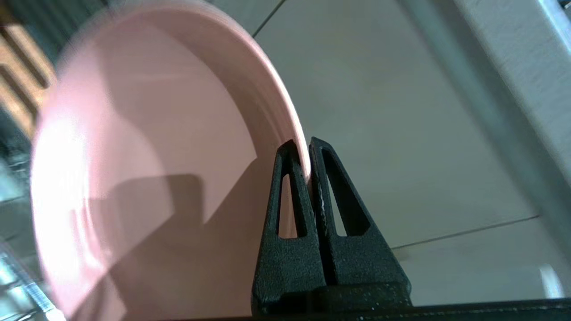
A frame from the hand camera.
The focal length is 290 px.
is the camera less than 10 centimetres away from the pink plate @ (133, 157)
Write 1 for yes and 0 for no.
0
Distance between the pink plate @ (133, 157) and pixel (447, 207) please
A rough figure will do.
Approximately 32 centimetres.
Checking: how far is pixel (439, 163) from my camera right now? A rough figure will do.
Approximately 31 centimetres.
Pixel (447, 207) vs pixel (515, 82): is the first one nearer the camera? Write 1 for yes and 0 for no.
0
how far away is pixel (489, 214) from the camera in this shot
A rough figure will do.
Approximately 30 centimetres.
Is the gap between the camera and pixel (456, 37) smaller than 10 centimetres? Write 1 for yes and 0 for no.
0
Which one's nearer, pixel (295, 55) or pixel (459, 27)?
Pixel (459, 27).
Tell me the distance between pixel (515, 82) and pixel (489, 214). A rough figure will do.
Approximately 14 centimetres.
